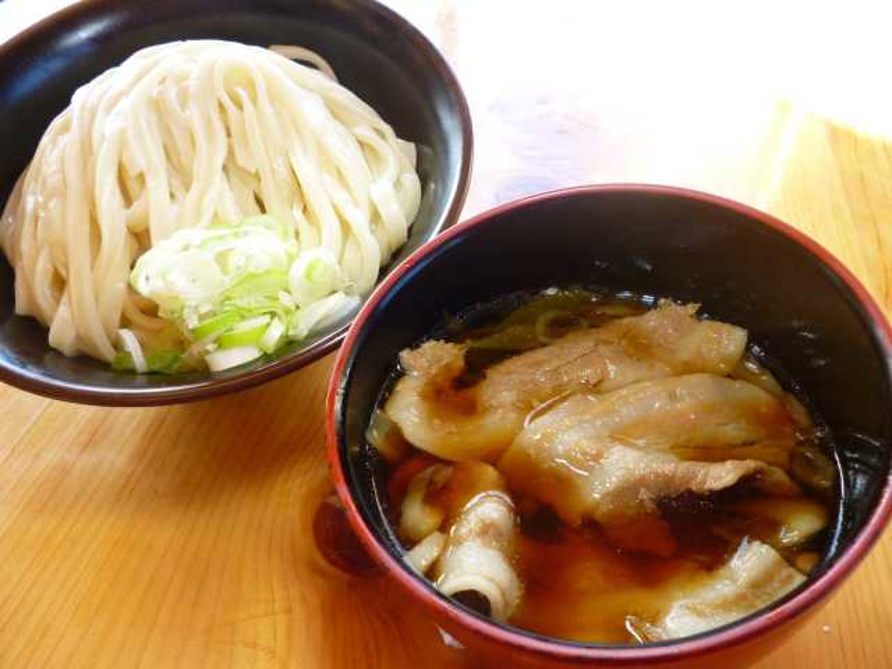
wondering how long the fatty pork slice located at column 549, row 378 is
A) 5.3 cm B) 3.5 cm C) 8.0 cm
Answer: C
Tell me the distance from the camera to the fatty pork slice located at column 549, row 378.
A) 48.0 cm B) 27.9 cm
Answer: B
